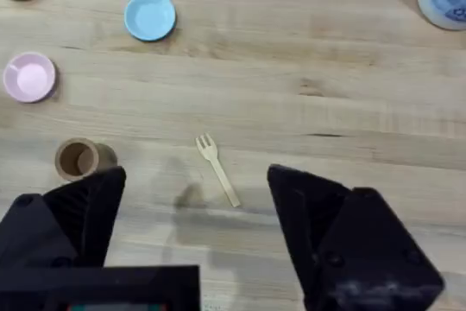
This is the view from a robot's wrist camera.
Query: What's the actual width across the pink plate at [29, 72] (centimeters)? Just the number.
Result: 8.1
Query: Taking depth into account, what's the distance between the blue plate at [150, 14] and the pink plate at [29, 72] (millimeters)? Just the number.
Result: 205
